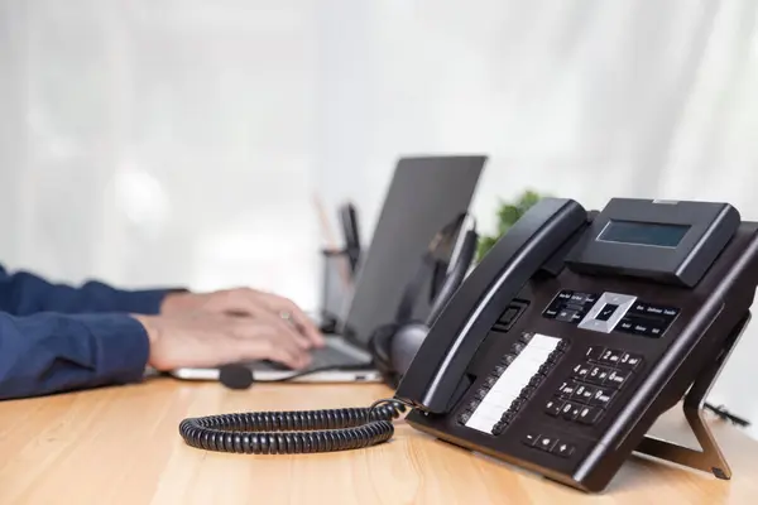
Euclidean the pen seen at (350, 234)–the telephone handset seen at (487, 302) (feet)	3
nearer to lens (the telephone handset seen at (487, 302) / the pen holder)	telephone handset
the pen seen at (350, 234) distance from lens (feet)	6
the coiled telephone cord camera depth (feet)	4
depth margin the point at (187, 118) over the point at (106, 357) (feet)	3
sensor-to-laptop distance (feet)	5
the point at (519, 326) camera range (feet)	4
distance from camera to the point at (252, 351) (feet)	5
